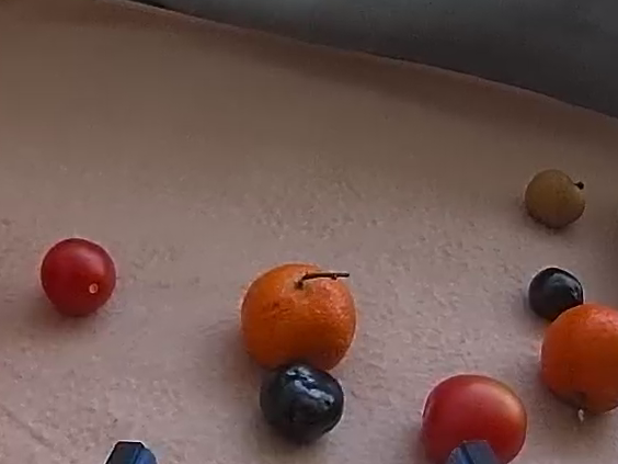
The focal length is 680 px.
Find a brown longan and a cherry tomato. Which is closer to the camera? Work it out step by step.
Brown longan: at (556, 196), depth: about 30.5 cm
Cherry tomato: at (78, 276), depth: about 20.0 cm
Comparison: 20.0 < 30.5
Closer: cherry tomato
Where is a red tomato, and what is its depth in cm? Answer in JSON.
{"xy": [476, 419], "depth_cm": 19.2}
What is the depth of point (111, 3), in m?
0.34
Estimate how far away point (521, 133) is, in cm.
36.9
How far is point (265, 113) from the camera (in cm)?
32.1
